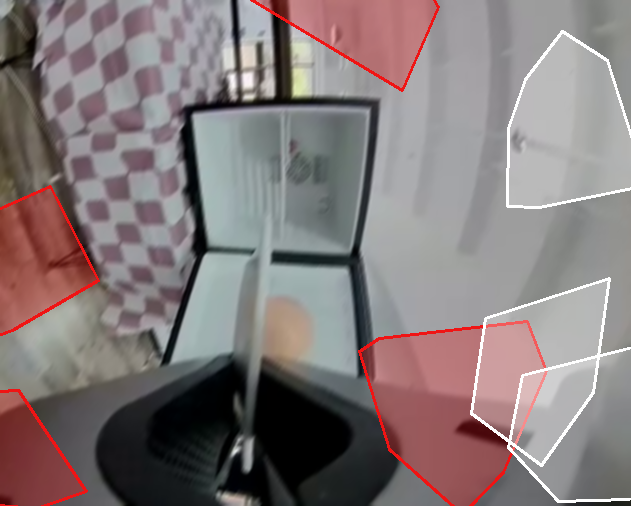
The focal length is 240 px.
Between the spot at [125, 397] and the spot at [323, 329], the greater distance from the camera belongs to the spot at [323, 329].
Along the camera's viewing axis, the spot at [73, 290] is 29.9 inches out.
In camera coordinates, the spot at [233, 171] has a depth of 28.8 inches.
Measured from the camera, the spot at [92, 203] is 17.5 inches away.
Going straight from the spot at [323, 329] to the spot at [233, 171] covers 22.2 inches.
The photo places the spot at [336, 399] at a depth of 2.9 inches.
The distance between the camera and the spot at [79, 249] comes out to 30.7 inches.
